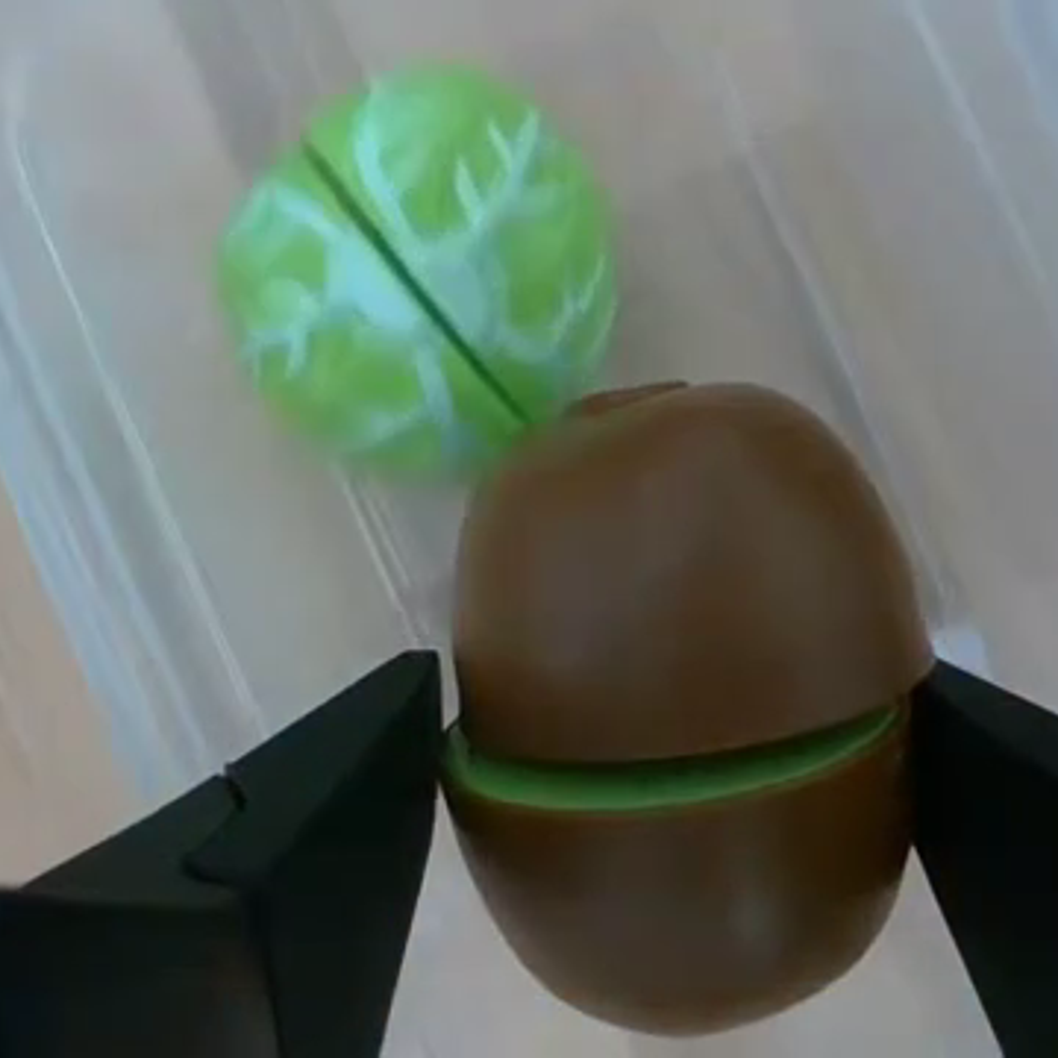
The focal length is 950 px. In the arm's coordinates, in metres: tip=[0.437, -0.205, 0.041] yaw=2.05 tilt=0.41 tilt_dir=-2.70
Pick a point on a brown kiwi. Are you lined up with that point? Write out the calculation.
Brown kiwi: at (677, 677)
Spot straight below the gripper: (677, 704)
Gap right in the image: about -0.003 m
Gap up in the image: about 0.005 m
Image right, in the arm's axes = (cos(yaw), sin(yaw)) = (cos(2.05), sin(2.05)) = (-0.461, 0.887)
Image up, in the arm's axes = (-sin(yaw), cos(yaw)) = (-0.887, -0.461)
Move = gap right * image right + gap up * image up = -0.003 * (-0.461, 0.887) + 0.005 * (-0.887, -0.461) = (-0.003, -0.005) m
Target = tip + move = (0.437, -0.205) + (-0.003, -0.005) = (0.434, -0.210) m
Length of the move = sqrt((-0.003)^2 + (-0.005)^2) = 0.006 m
Lined up (within 0.02 m)? 0.006 < 0.02, so yes
